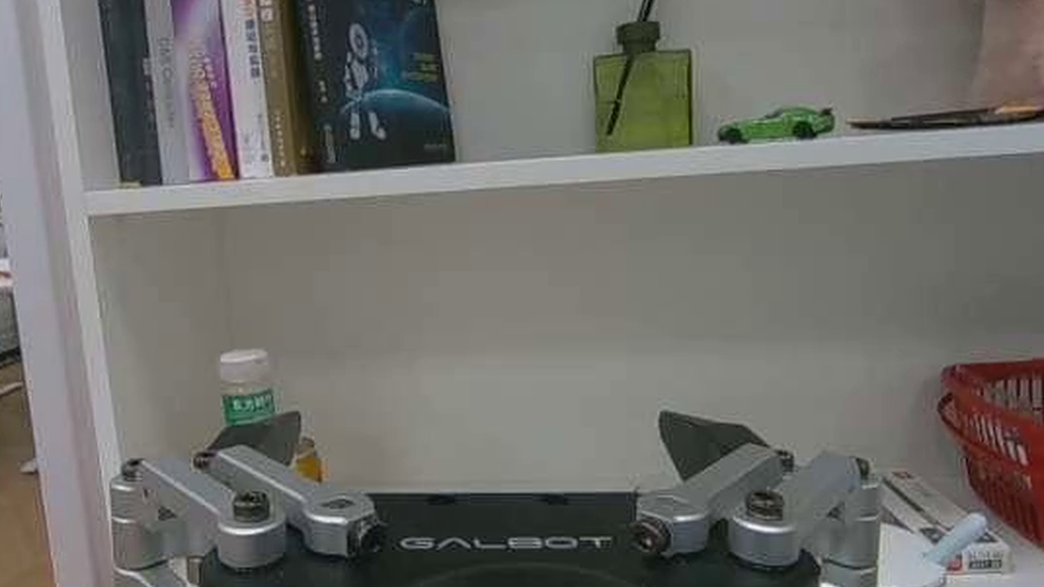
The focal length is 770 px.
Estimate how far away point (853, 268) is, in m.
0.74
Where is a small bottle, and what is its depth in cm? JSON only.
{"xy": [240, 367], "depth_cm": 61.6}
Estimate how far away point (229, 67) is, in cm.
62.0
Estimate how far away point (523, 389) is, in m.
0.80
